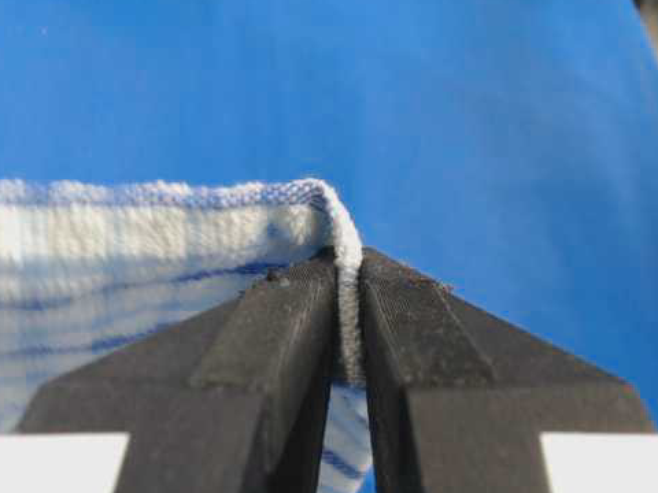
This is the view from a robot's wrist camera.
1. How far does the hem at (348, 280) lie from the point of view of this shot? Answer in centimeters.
15 cm
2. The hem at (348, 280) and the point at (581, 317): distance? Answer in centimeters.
24 cm
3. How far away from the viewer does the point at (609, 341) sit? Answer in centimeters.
36 cm
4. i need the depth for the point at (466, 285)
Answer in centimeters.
36 cm
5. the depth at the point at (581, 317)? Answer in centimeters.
36 cm
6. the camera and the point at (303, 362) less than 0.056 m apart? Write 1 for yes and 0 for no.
0
